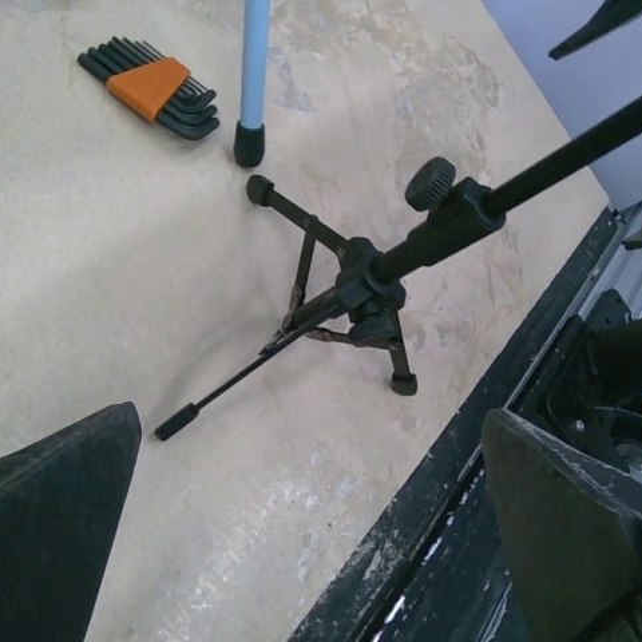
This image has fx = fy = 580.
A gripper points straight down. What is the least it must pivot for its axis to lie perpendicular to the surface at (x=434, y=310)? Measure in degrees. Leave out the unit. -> 0
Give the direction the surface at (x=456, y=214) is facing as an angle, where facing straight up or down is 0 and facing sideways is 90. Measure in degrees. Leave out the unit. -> 88
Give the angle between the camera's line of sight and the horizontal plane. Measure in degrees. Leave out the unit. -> 51
